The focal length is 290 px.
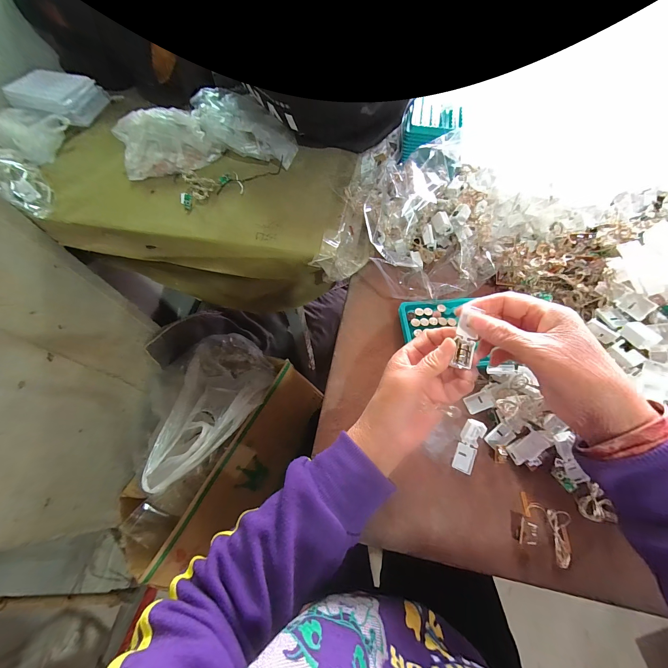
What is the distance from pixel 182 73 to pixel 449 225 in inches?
23.21

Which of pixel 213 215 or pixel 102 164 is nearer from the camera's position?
pixel 213 215

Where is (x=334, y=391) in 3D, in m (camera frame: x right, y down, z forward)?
(0.001, 0.070, 0.350)

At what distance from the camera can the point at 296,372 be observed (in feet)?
2.062

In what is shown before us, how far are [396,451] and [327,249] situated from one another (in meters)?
0.269

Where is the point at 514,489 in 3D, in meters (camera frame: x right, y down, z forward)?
(0.186, 0.161, 0.301)

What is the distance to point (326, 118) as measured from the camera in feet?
1.709

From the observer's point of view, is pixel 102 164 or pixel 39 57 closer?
pixel 102 164

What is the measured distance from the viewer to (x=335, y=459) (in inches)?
10.16

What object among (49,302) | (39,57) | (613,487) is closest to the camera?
(613,487)

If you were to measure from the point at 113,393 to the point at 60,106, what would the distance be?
0.580 meters

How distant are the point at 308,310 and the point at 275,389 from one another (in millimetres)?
330

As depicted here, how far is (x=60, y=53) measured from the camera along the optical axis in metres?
0.667

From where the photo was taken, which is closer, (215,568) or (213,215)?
(215,568)

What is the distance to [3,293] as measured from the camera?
453 mm

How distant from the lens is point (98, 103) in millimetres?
622

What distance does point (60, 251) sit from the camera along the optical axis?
1.728ft

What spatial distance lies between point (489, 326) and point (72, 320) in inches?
27.13

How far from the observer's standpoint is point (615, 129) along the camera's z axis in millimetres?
562

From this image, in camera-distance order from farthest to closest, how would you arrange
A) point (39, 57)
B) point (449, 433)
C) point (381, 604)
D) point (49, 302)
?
point (39, 57)
point (49, 302)
point (449, 433)
point (381, 604)

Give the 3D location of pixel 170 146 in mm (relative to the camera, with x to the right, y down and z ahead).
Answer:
(-279, -318, 495)

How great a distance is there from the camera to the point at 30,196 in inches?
18.78

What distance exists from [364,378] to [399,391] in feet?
0.342
